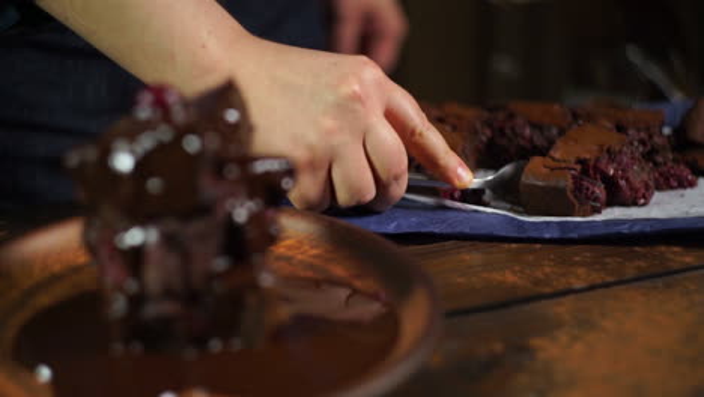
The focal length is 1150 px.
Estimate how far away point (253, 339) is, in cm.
48.2
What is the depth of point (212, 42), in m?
0.635
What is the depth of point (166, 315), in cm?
46.6
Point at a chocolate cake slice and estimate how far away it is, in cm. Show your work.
Pixel: (181, 221)
Edges: (172, 89), (184, 348)
Size in pixels = sqrt((184 - 172)^2 + (348 - 89)^2) = 259 px
Physical size ≈ 10.5 cm
Distance from the camera = focal length * physical size / size in pixels = 1150 * 10.5 / 259 = 46.6 cm
